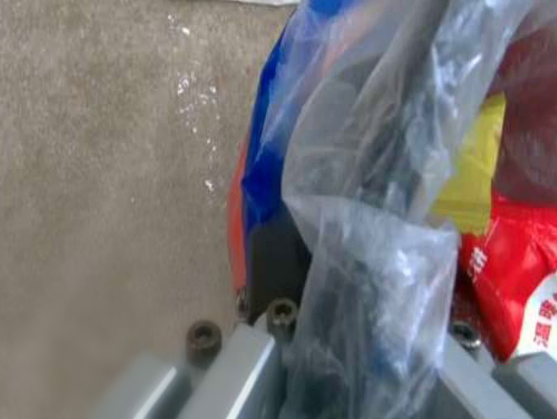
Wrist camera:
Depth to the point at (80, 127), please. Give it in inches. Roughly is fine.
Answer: 15 inches
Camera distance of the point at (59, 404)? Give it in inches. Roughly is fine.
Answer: 14 inches
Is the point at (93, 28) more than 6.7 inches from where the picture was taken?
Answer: Yes
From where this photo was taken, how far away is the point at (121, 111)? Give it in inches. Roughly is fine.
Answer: 15 inches
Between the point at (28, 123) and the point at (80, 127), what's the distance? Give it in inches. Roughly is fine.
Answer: 2 inches
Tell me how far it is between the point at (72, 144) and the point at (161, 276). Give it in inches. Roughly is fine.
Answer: 5 inches
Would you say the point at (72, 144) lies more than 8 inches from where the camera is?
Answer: Yes
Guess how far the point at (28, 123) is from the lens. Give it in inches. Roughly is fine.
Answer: 14 inches
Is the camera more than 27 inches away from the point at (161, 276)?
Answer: No
